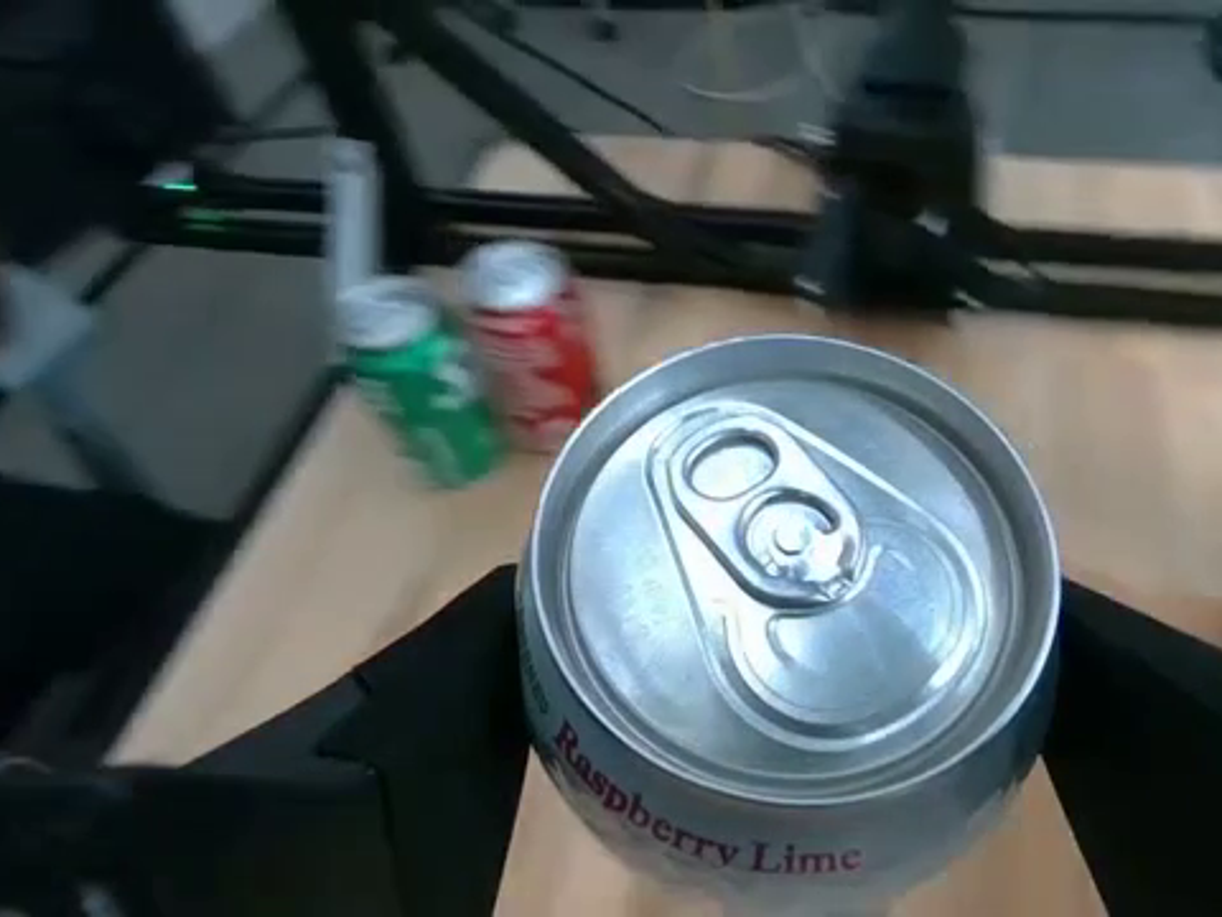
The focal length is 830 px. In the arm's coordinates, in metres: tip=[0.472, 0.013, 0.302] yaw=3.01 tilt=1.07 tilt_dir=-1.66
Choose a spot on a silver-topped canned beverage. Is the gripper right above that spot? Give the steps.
Silver-topped canned beverage: pixel (790, 569)
Spot straight below the gripper: (798, 598)
Error right in the image ~ -0.002 m
Error up in the image ~ -0.011 m, after correcting for the viewing angle (in raw pixels, the point is above the landing spot)
Image right, in the arm's axes = (cos(yaw), sin(yaw)) = (cos(3.01), sin(3.01)) = (-0.991, 0.131)
Image up, in the arm's axes = (-sin(yaw), cos(yaw)) = (-0.131, -0.991)
Move = error right * image right + error up * image up = -0.002 * (-0.991, 0.131) + (-0.011) * (-0.131, -0.991) = (0.003, 0.011) m
New position = tip + move = (0.472, 0.013) + (0.003, 0.011) = (0.475, 0.024) m
Length of the move = sqrt(0.003**2 + 0.011**2) = 0.011 m
Lined up (within 0.02 m)? 0.011 < 0.02, so yes
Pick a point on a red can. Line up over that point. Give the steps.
Red can: pixel (530, 340)
Spot straight below the gripper: (798, 598)
Error right in the image ~ -0.125 m
Error up in the image ~ 0.278 m
Image right, in the arm's axes = (cos(yaw), sin(yaw)) = (cos(3.01), sin(3.01)) = (-0.991, 0.131)
Image up, in the arm's axes = (-sin(yaw), cos(yaw)) = (-0.131, -0.991)
Move = error right * image right + error up * image up = -0.125 * (-0.991, 0.131) + 0.278 * (-0.131, -0.991) = (0.087, -0.292) m
New position = tip + move = (0.472, 0.013) + (0.087, -0.292) = (0.559, -0.279) m
Length of the move = sqrt(0.087**2 + (-0.292)**2) = 0.305 m
Lined up before moving (within 0.02 m)? 0.305 >= 0.02, so no
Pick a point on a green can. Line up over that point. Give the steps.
Green can: pixel (416, 378)
Spot straight below the gripper: (798, 598)
Error right in the image ~ -0.184 m
Error up in the image ~ 0.257 m
Image right, in the arm's axes = (cos(yaw), sin(yaw)) = (cos(3.01), sin(3.01)) = (-0.991, 0.131)
Image up, in the arm's axes = (-sin(yaw), cos(yaw)) = (-0.131, -0.991)
Move = error right * image right + error up * image up = -0.184 * (-0.991, 0.131) + 0.257 * (-0.131, -0.991) = (0.149, -0.279) m
New position = tip + move = (0.472, 0.013) + (0.149, -0.279) = (0.621, -0.266) m
Length of the move = sqrt(0.149**2 + (-0.279)**2) = 0.316 m
Lined up before moving (within 0.02 m)? 0.316 >= 0.02, so no
